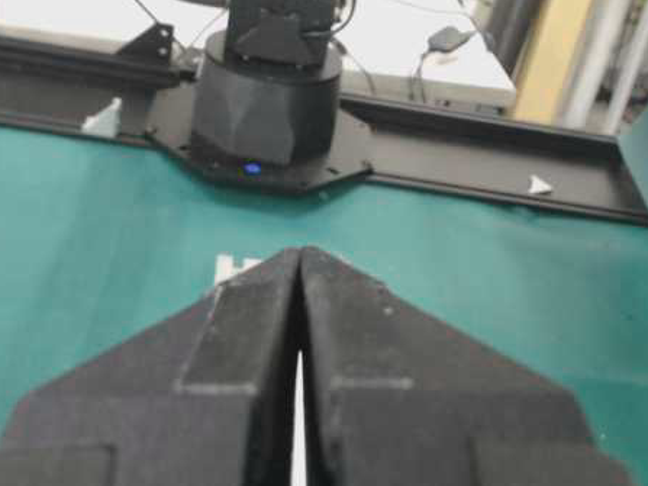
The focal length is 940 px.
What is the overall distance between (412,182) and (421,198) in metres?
0.023

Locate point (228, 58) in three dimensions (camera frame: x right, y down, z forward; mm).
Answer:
(-78, -150, 763)

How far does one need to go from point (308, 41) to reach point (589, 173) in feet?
1.380

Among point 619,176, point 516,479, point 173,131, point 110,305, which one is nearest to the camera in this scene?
point 516,479

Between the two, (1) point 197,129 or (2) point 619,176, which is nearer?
(1) point 197,129

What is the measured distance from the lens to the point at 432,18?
1443 millimetres

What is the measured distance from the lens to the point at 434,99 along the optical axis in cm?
121.4

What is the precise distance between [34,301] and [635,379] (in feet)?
1.413

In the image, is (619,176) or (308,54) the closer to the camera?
(308,54)

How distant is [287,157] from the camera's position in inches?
31.59

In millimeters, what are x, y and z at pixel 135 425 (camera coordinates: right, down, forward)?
(-16, 15, 79)

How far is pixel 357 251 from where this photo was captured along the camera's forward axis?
2.528ft

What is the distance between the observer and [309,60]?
2.441ft

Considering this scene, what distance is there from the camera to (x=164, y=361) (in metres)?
0.094

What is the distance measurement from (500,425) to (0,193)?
2.334ft

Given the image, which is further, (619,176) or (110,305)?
(619,176)

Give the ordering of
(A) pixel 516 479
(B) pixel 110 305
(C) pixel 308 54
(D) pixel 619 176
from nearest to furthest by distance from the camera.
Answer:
(A) pixel 516 479 < (B) pixel 110 305 < (C) pixel 308 54 < (D) pixel 619 176

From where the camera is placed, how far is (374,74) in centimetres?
118.3

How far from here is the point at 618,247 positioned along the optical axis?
876 millimetres

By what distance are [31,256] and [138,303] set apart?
9.1 centimetres

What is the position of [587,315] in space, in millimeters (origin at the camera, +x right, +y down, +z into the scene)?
(211, 58, 758)

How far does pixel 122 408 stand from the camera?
8.1cm

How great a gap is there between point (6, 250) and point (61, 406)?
24.61 inches
